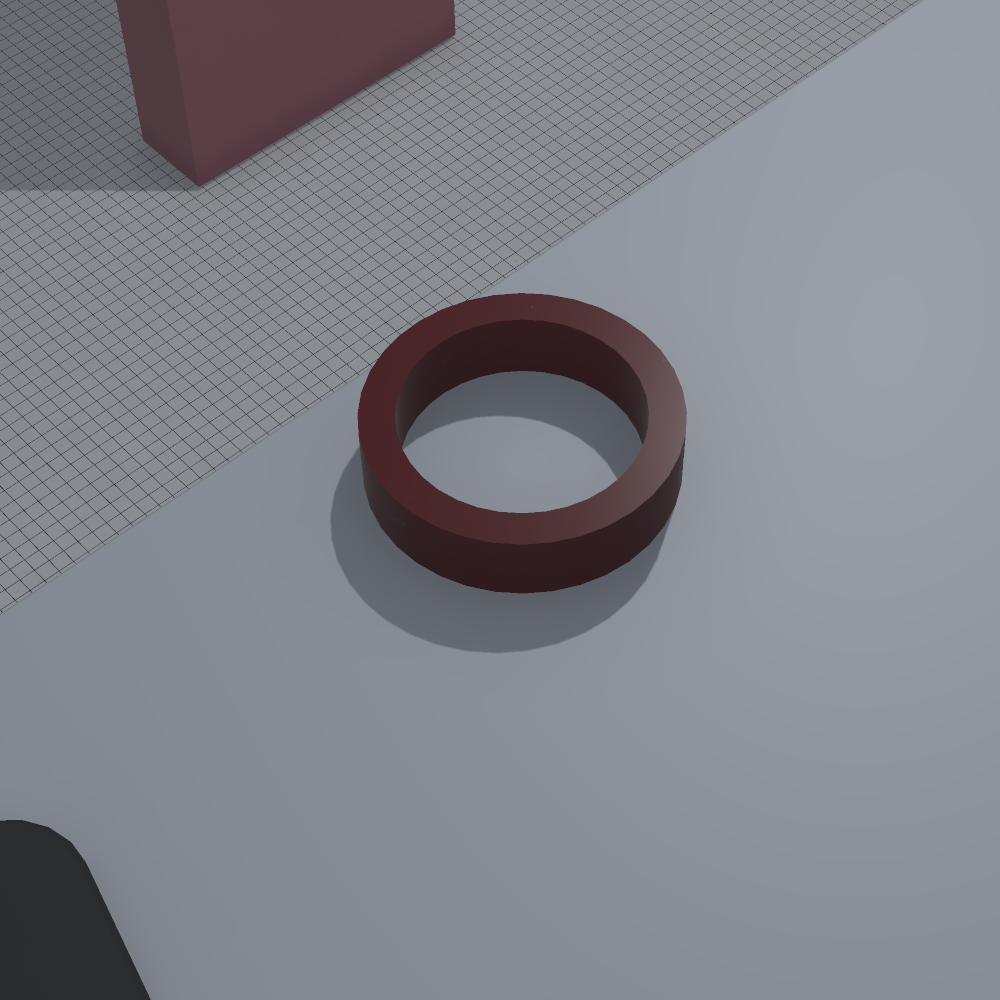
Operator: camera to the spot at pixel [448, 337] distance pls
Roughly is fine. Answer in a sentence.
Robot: Measured from the camera, the spot at pixel [448, 337] is 65 centimetres away.
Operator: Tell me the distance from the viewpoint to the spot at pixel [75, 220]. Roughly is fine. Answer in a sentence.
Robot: Along the camera's viewing axis, the spot at pixel [75, 220] is 161 centimetres out.
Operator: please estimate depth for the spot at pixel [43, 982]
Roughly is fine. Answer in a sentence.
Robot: The spot at pixel [43, 982] sits 54 centimetres from the camera.
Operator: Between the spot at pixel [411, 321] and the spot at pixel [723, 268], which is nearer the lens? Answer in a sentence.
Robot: Weighing the spot at pixel [723, 268] against the spot at pixel [411, 321] for camera distance, the nearer is the spot at pixel [723, 268].
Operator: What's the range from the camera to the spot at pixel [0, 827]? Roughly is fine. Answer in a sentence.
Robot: The spot at pixel [0, 827] is at a depth of 57 centimetres.
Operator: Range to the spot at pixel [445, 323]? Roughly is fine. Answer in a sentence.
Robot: The distance between the lens and the spot at pixel [445, 323] is 66 centimetres.
